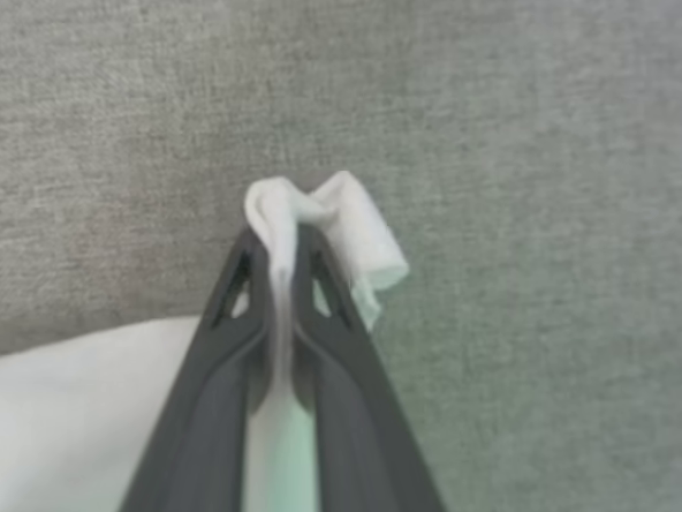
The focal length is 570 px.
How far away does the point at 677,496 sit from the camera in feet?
0.41

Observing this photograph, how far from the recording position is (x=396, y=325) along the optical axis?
0.11 metres

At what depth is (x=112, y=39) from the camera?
9.4 centimetres

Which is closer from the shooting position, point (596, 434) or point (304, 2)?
point (304, 2)

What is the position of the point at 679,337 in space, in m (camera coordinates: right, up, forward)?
(0.065, -0.016, 0.117)

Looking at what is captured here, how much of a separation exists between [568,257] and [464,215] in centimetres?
2.2

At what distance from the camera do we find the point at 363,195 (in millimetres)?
102

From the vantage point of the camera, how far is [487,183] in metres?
0.11

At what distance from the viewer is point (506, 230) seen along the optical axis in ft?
0.36

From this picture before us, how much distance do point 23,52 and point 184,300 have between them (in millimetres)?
54

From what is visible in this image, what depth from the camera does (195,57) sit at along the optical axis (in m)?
0.10

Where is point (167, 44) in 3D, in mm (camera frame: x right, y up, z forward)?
(-31, 38, 95)

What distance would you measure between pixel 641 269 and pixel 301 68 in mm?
75

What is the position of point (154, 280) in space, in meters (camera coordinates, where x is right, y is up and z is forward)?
(-0.035, -0.005, 0.102)

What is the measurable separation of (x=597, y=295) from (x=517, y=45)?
1.96 inches

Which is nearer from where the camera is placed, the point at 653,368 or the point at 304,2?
the point at 304,2

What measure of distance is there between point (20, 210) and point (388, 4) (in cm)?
7.7

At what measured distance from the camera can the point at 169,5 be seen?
9.4 cm

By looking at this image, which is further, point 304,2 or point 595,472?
point 595,472

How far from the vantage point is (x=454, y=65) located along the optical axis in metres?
0.10

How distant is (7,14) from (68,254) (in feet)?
0.15
